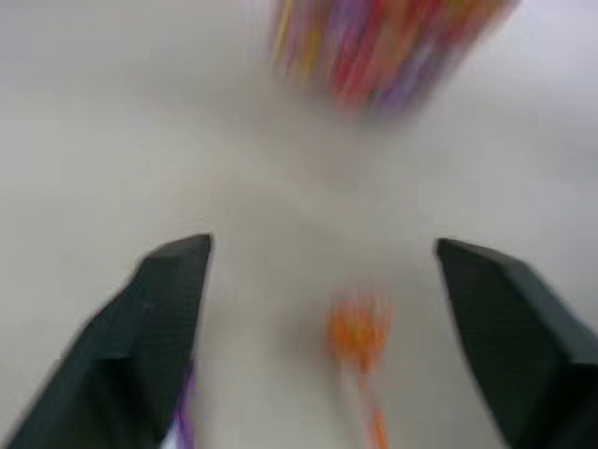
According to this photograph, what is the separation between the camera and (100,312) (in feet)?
0.212

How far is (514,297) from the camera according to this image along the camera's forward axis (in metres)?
0.068

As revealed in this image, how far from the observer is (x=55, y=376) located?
58 mm

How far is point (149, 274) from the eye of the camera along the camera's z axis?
71mm

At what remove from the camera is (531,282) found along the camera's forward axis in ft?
0.227

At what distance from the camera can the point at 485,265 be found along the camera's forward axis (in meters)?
0.078

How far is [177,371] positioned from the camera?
74mm

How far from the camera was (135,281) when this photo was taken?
0.228ft

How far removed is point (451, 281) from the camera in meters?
0.095
